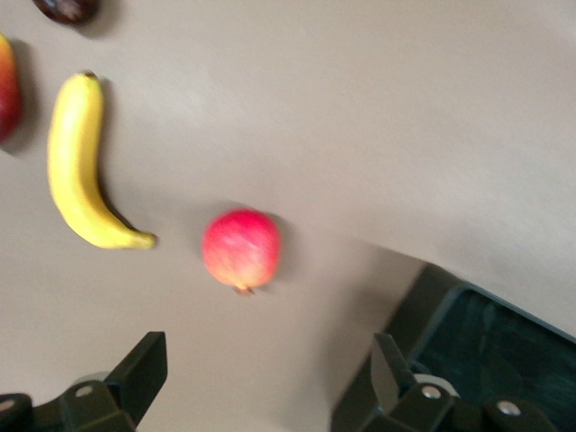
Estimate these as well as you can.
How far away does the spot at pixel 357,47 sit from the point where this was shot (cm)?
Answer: It's about 34.8 centimetres away.
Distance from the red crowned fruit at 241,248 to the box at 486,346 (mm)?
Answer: ~290 millimetres
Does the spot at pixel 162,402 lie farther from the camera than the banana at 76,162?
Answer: yes
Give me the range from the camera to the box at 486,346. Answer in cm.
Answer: Approximately 38.1 centimetres.
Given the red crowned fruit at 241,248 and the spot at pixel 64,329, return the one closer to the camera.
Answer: The red crowned fruit at 241,248 is the nearer one.
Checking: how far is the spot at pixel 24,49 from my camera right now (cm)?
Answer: 38.1 centimetres from the camera.
